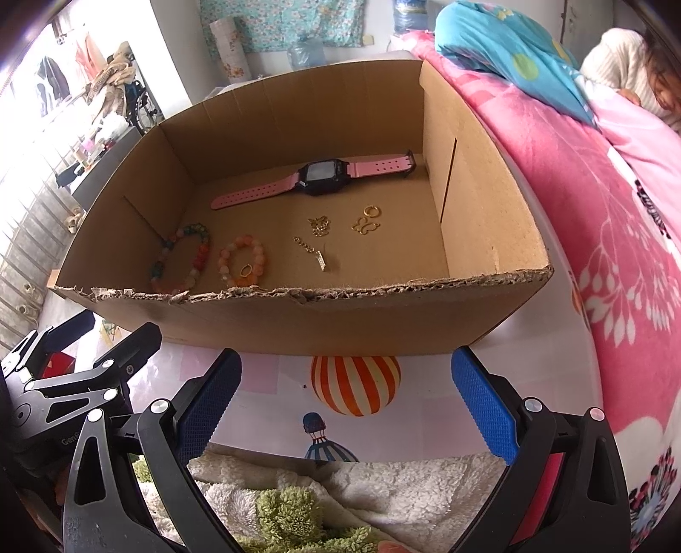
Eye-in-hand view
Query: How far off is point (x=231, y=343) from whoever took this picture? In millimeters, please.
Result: 153 millimeters
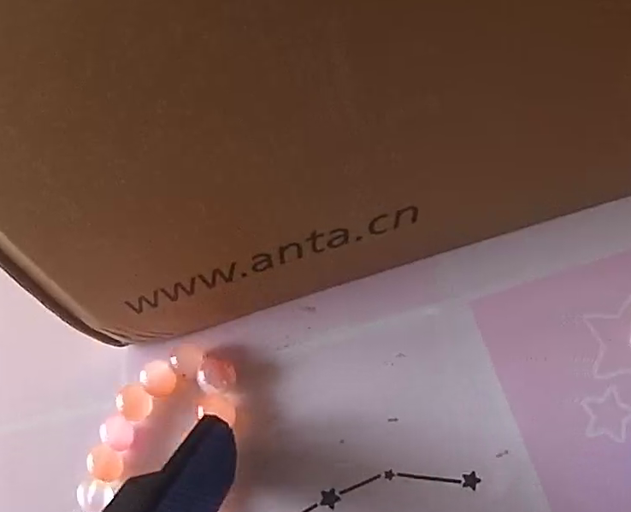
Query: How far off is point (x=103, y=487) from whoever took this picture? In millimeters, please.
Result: 123 millimeters
